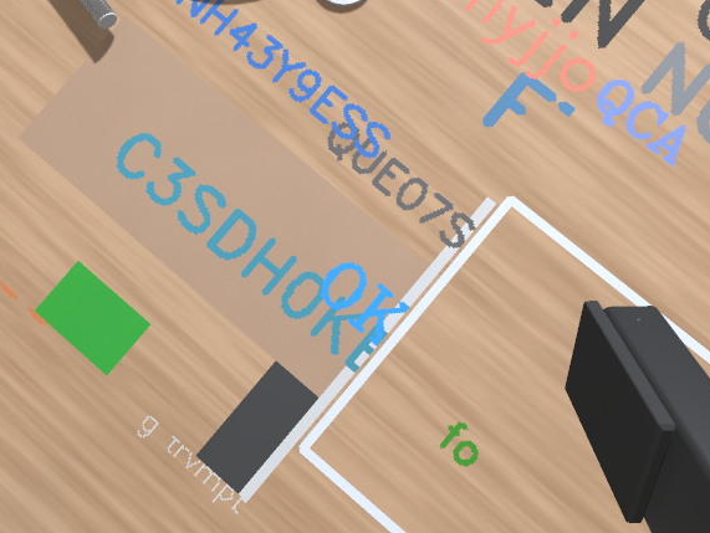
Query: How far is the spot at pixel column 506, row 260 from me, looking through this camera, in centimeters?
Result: The depth is 23.9 cm.
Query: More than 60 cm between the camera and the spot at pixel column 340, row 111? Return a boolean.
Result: false
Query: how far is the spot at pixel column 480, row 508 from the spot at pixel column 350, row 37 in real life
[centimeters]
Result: That's roughly 17.9 cm.
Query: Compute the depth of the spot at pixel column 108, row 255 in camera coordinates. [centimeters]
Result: Maybe 24.4 cm.
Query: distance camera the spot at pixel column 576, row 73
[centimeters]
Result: The camera is 24.6 cm from the spot at pixel column 576, row 73.
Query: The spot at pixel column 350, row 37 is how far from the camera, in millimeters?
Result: Depth: 250 mm.
